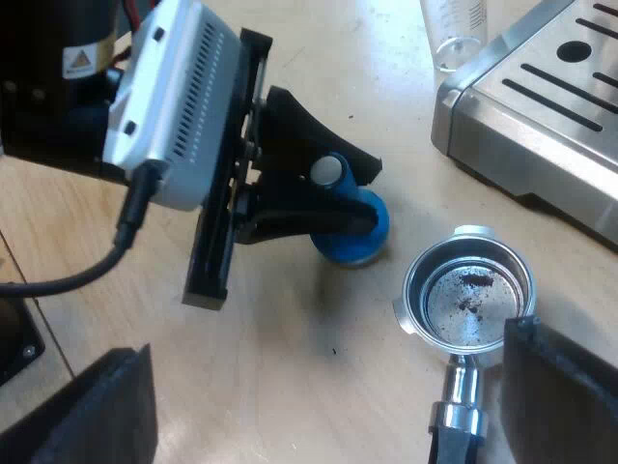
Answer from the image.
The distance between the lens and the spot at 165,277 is 0.417 metres.
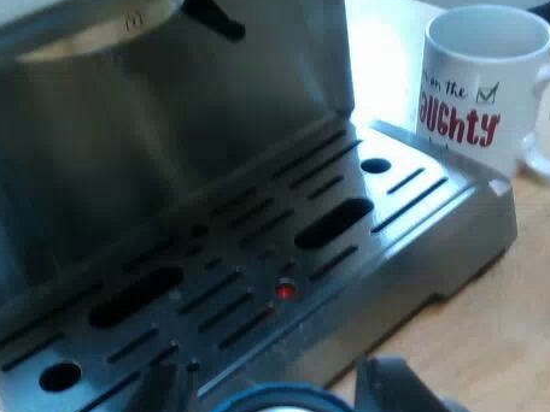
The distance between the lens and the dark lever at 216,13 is 0.312 metres.
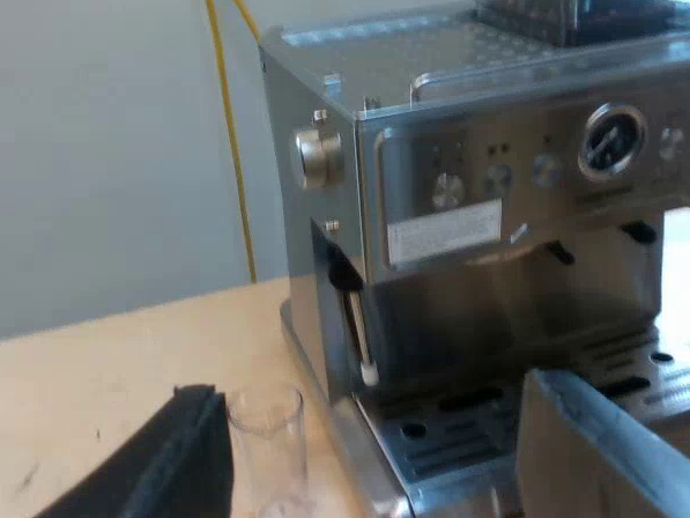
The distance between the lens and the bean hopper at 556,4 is 0.440 metres.
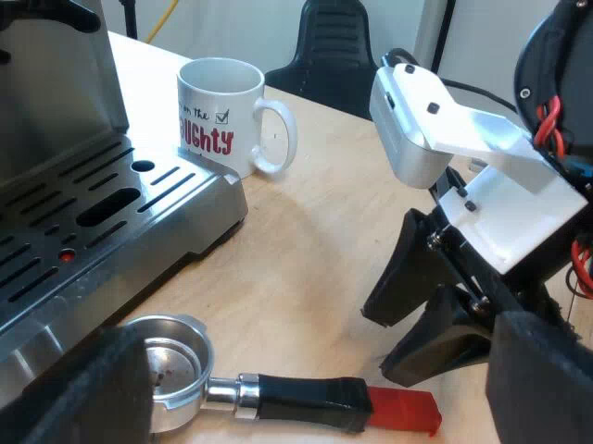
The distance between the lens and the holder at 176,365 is 0.326 metres.
